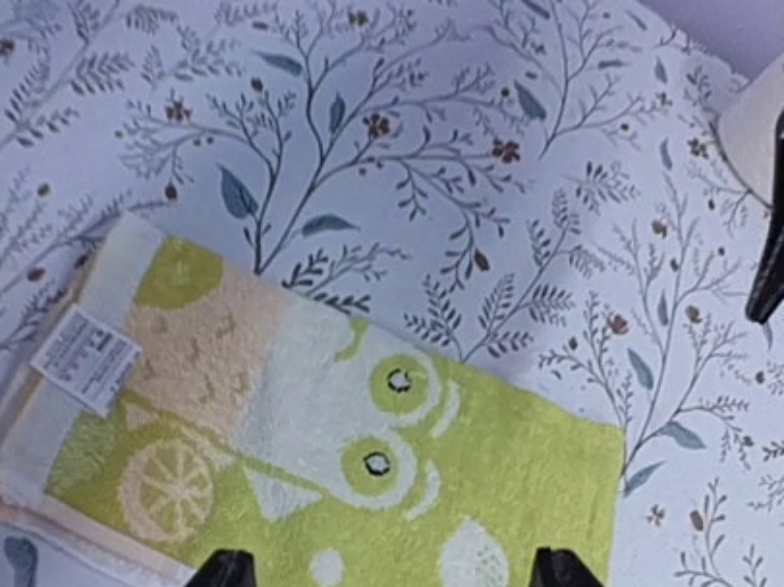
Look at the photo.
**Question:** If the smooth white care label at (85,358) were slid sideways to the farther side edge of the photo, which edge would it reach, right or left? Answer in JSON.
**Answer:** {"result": "right"}

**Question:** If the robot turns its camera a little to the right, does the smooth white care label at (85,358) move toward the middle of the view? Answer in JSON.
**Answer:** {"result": "no"}

